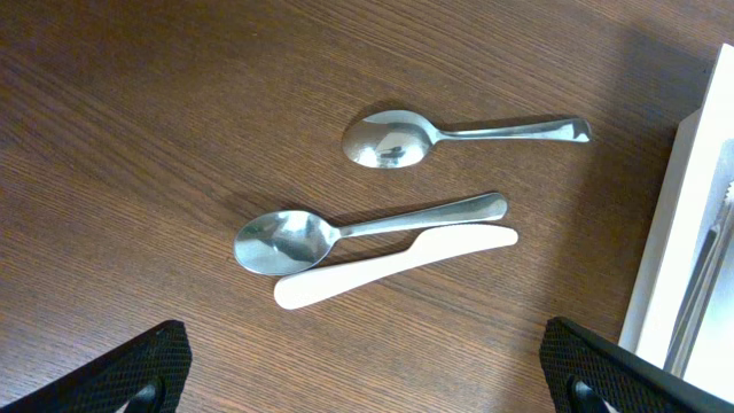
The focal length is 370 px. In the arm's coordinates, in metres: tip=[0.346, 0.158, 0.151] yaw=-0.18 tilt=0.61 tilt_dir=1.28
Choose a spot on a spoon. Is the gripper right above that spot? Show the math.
Spoon: pixel (391, 139)
Where the gripper would land: (347, 292)
Gap right in the image ≈ 0.029 m
Gap up in the image ≈ 0.107 m
Image right, in the arm's axes = (cos(yaw), sin(yaw)) = (cos(-0.18), sin(-0.18)) = (0.984, -0.179)
Image up, in the arm's axes = (-sin(yaw), cos(yaw)) = (0.179, 0.984)
Move = gap right × image right + gap up × image up = 0.029 × (0.984, -0.179) + 0.107 × (0.179, 0.984) = (0.048, 0.100) m
Target = tip + move = (0.346, 0.158) + (0.048, 0.100) = (0.394, 0.258) m
Length of the move = √(0.048² + 0.100²) = 0.111 m
Lined up (within 0.02 m)? 0.111 ≥ 0.02, so no
